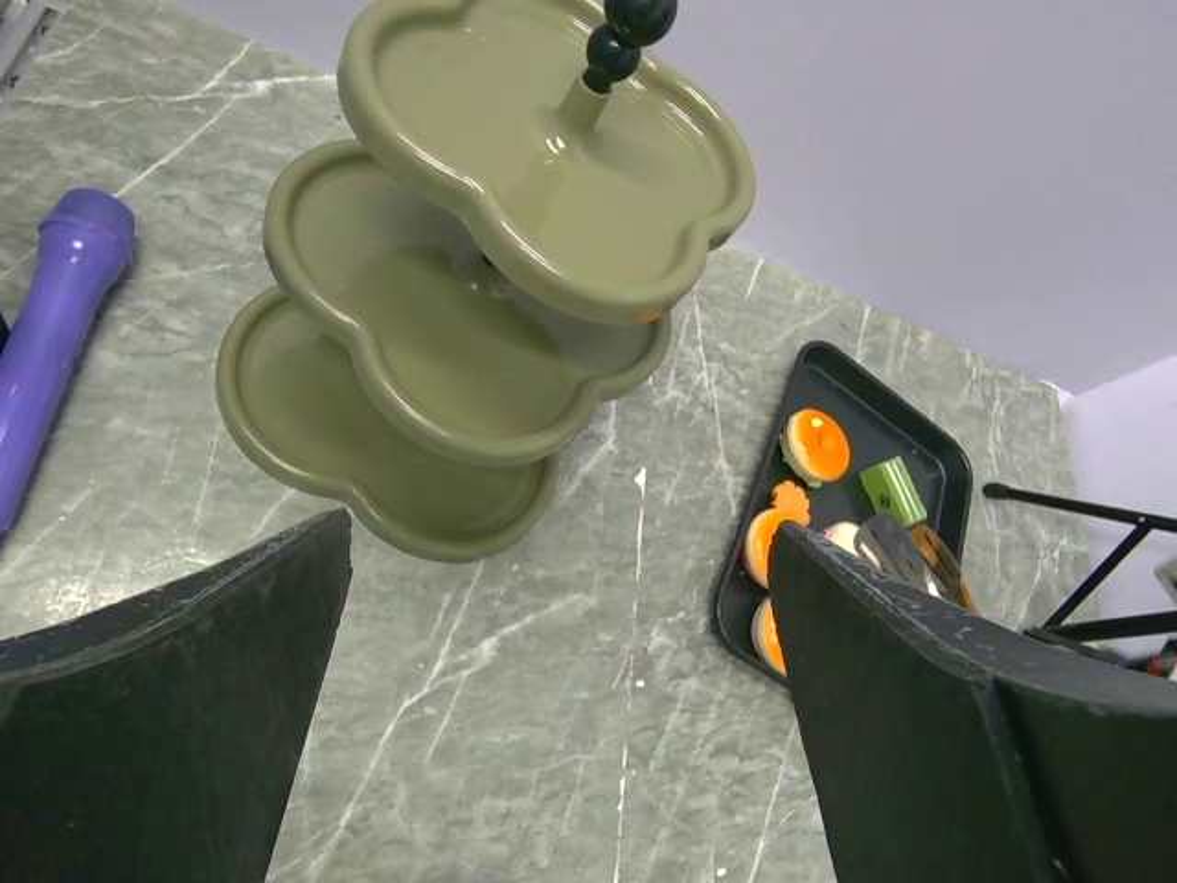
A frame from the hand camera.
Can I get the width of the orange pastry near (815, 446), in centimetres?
around 7.0 cm
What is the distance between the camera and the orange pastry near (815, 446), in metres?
around 0.655 m
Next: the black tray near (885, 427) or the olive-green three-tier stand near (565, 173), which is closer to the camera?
the olive-green three-tier stand
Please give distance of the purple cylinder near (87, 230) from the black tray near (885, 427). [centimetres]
around 70.7 cm
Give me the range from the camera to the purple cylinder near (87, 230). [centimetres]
around 43.2 cm
